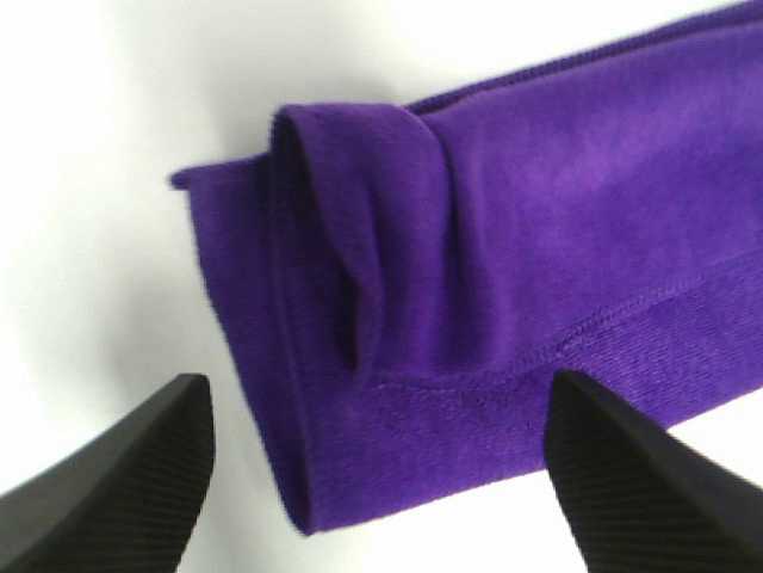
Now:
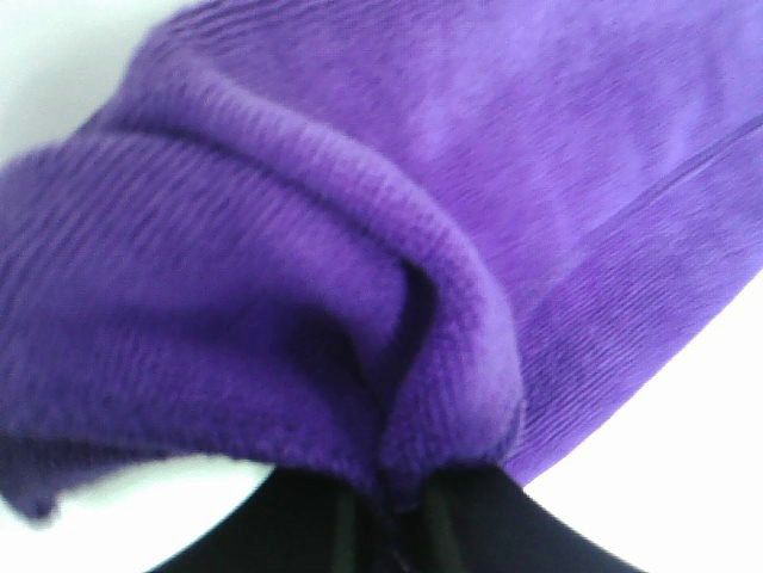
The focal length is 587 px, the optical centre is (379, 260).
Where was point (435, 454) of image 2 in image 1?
on the gripper
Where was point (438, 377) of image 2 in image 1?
moved
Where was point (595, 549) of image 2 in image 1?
on the gripper
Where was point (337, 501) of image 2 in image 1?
on the gripper
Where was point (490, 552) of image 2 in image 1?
on the gripper
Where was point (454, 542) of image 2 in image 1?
on the gripper
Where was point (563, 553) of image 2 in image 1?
on the gripper
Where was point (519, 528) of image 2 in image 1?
on the gripper
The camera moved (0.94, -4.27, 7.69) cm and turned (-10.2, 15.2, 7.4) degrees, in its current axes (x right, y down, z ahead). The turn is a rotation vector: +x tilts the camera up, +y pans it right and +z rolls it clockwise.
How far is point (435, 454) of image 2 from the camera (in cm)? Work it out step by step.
Match in image 1: it moves with the camera, so can't triangulate
Depth by eye ~ 8.5 cm
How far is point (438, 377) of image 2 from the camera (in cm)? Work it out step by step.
Match in image 1: it moved, so can't triangulate
Depth by eye ~ 9.5 cm
